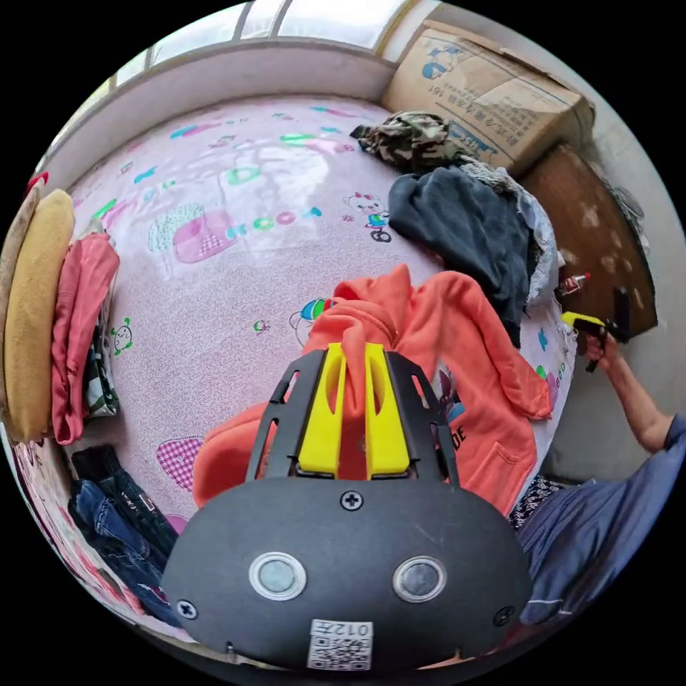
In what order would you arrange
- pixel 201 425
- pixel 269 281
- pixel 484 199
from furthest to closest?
pixel 484 199, pixel 269 281, pixel 201 425

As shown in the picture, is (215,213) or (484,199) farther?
(484,199)

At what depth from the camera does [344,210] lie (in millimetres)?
411

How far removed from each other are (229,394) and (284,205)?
1.330ft

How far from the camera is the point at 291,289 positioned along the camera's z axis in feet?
1.09

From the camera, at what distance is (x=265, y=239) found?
0.34 meters

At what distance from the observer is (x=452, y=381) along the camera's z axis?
0.32m

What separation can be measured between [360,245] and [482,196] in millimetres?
486

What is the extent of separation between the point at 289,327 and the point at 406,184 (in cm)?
49.6

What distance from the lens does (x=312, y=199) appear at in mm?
397

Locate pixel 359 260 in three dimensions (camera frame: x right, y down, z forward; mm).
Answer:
(29, -180, 384)

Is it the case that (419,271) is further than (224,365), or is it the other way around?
(419,271)

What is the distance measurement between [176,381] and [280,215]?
14.87 inches

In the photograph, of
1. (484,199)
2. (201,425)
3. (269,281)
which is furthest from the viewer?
(484,199)

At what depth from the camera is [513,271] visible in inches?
17.34

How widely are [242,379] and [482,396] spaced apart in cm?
45.5

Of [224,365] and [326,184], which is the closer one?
[224,365]

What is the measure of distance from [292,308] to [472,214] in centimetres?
59.1

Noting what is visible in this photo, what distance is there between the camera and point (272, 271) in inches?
13.01

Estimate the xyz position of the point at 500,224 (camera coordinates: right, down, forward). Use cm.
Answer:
(48.5, -38.9, 44.1)

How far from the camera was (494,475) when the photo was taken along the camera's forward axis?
1.100ft

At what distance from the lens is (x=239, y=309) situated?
30.1cm

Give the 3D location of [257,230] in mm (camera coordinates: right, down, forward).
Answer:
(-177, -240, 342)
